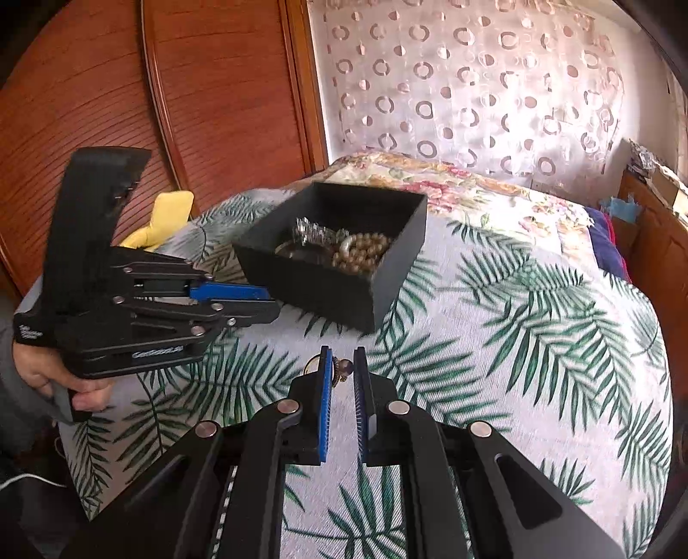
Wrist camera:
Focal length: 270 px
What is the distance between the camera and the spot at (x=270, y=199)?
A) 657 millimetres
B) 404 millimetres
B)
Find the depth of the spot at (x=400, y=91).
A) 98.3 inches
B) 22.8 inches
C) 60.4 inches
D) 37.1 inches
C)
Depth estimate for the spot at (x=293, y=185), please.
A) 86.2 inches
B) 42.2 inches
B)
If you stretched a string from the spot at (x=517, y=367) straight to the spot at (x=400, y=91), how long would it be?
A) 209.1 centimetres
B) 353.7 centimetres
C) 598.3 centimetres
A)
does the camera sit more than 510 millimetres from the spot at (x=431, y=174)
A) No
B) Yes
B)
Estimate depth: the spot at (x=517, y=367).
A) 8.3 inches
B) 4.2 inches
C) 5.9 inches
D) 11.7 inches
C)
